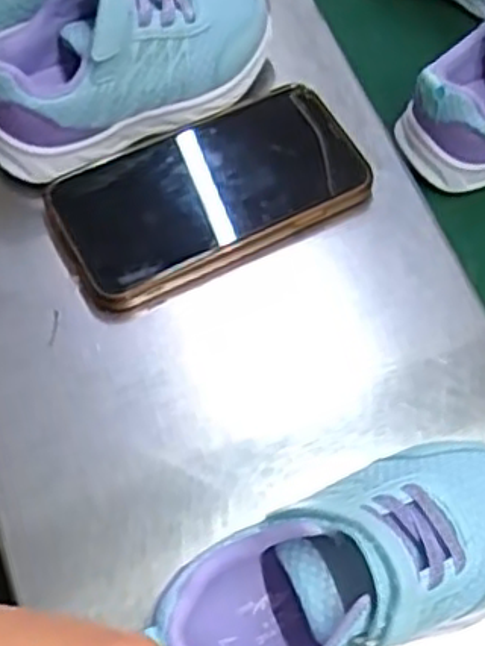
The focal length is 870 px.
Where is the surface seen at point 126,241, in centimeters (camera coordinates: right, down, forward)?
(-5.5, -3.9, 42.1)

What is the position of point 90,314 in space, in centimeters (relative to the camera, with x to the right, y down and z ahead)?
(-7.2, -0.4, 41.8)

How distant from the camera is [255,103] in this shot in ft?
1.52

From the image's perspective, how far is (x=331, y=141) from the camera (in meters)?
0.45

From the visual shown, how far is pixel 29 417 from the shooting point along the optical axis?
38.4 centimetres

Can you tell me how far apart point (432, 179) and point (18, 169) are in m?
0.22

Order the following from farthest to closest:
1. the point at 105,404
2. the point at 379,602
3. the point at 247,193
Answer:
the point at 247,193
the point at 105,404
the point at 379,602

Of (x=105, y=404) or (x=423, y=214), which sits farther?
(x=423, y=214)

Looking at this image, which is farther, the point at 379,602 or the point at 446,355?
the point at 446,355

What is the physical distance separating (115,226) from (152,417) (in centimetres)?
10.2

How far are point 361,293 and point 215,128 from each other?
4.61 inches

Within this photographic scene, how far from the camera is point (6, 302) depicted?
1.372 feet

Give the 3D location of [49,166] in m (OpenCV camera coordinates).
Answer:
(-0.095, -0.077, 0.435)

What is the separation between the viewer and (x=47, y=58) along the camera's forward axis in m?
0.45

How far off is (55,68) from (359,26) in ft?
0.73

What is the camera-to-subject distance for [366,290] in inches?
16.56

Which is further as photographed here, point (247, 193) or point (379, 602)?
point (247, 193)

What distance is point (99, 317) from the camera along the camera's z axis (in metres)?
0.42

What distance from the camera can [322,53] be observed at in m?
0.50

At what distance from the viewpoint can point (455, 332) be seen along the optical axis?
409mm

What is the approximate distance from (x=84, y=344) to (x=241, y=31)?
181mm

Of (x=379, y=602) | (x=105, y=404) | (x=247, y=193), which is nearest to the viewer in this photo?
(x=379, y=602)

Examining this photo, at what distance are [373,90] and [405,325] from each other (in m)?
0.24
